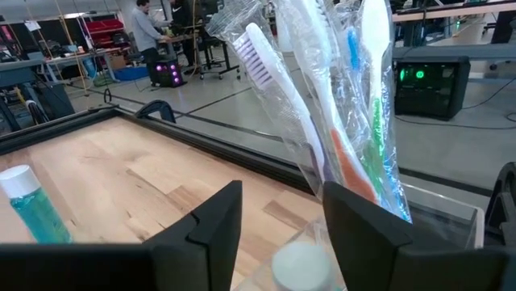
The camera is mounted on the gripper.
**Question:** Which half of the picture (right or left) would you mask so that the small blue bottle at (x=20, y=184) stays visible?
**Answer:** Right.

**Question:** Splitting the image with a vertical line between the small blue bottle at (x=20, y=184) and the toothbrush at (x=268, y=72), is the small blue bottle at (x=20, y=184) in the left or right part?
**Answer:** Left.

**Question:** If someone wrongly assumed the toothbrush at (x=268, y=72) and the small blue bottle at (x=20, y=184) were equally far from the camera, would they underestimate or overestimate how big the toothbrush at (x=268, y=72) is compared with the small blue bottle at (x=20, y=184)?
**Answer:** Overestimate.

